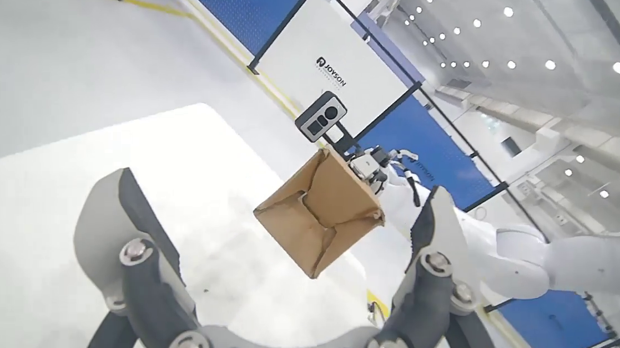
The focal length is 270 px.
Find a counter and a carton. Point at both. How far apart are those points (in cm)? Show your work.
Counter: at (36, 211), depth ≈ 25.3 cm
Carton: at (319, 216), depth ≈ 23.7 cm
Difference in the image plane ≈ 28.1 cm
Depth difference = 25.3 - 23.7 = 1.6 cm
Straight-line distance = sqrt(difference in the image plane^2 + depth difference^2) = sqrt(28.1^2 + 1.6^2) = 28.1 cm
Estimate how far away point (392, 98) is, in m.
2.67
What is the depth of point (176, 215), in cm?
37.7
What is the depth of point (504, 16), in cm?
478.1
